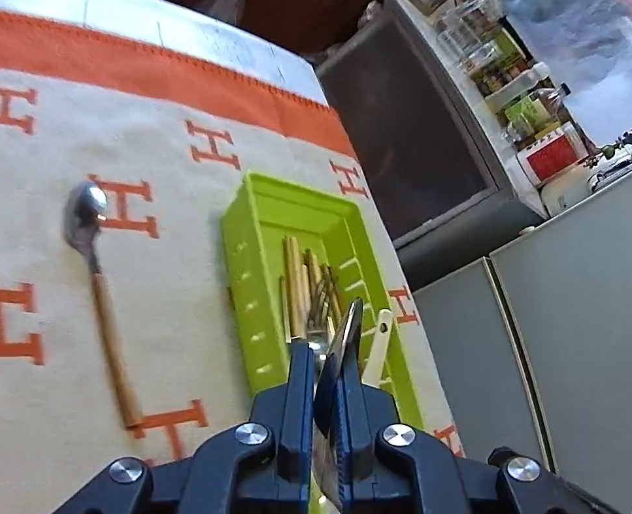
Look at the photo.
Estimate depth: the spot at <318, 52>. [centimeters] 102.1 centimeters.
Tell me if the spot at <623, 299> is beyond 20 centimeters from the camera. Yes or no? Yes.
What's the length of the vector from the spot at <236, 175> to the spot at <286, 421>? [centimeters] 27.1 centimeters.
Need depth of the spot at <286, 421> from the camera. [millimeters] 79 millimeters.
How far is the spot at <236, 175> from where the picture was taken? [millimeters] 323 millimeters.
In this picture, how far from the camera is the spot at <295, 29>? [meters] 0.931 meters.
